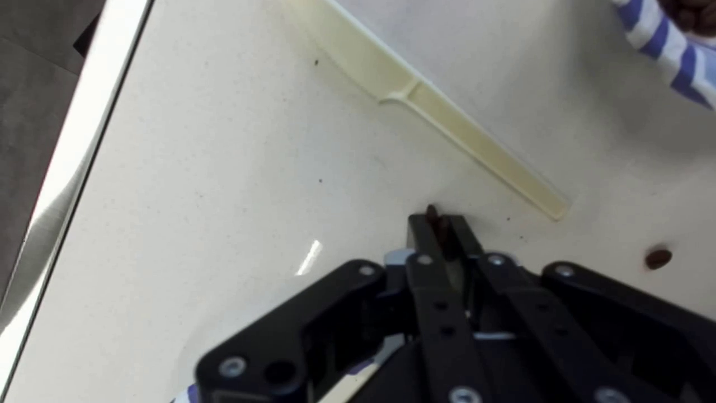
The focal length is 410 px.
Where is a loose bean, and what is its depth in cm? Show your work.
Position in the image: (658, 258)
Edge pixels: (645, 264), (670, 251)
Size in pixels = √((670 − 645)² + (264 − 251)²) = 28 px
Real size ≈ 1.2 cm
Depth = focal length × real size / size in pixels = 410 × 1.2 / 28 = 17.6 cm
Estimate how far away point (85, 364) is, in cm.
18.6
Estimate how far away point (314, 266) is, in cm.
17.5
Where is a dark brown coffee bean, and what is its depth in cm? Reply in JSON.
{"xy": [432, 212], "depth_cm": 16.8}
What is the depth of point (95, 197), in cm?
16.4
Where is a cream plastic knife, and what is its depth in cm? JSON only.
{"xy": [430, 105], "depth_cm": 15.6}
